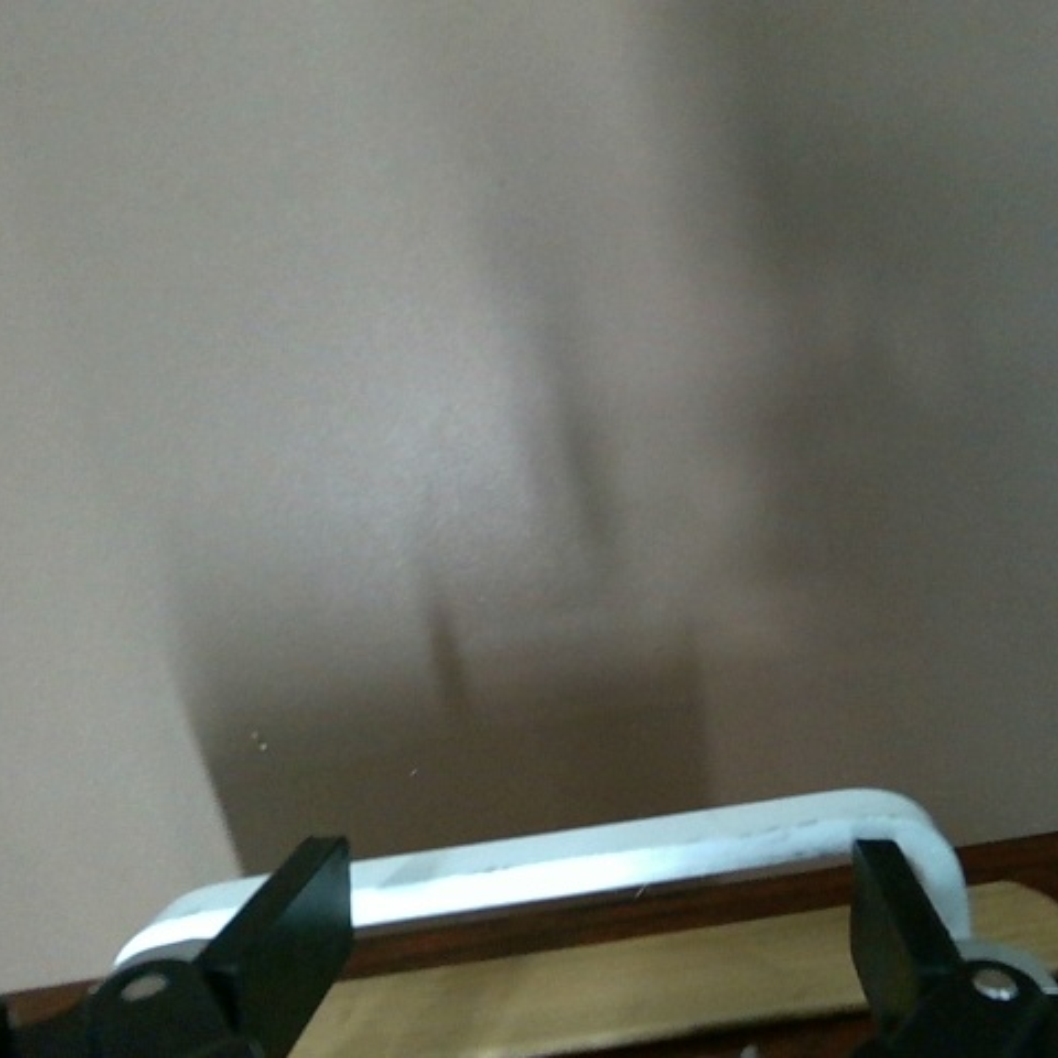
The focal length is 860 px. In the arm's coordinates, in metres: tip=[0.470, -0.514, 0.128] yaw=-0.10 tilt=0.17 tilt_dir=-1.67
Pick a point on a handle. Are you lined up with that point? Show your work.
Handle: pixel (607, 851)
Where the gripper would land: (603, 861)
Gap right in the picture ≈ 0.001 m
Gap up in the picture ≈ 0.004 m
Picture right, in the arm's axes = (cos(yaw), sin(yaw)) = (cos(-0.10), sin(-0.10)) = (0.995, -0.100)
Picture up, in the arm's axes = (-sin(yaw), cos(yaw)) = (0.100, 0.995)
Move = gap right × picture right + gap up × picture up = 0.001 × (0.995, -0.100) + 0.004 × (0.100, 0.995) = (0.001, 0.004) m
Target = tip + move = (0.470, -0.514) + (0.001, 0.004) = (0.471, -0.510) m
Length of the move = √(0.001² + 0.004²) = 0.004 m
Lined up (within 0.02 m)? 0.004 < 0.02, so yes
